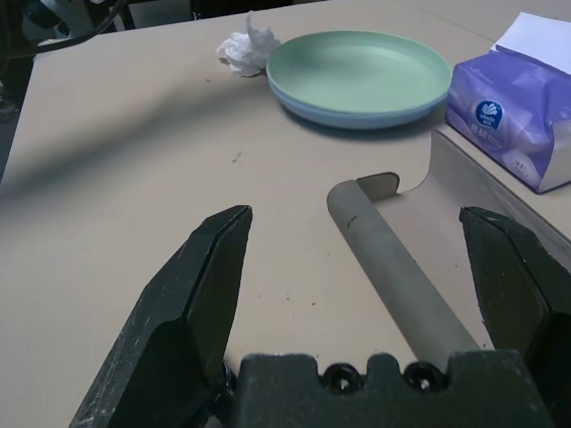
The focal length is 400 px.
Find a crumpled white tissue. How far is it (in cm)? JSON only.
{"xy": [245, 46], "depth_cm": 45.6}
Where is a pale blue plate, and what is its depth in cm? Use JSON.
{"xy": [329, 115], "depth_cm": 34.0}
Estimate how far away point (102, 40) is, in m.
0.553
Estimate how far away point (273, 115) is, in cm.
38.6
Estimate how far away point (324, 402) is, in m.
0.055
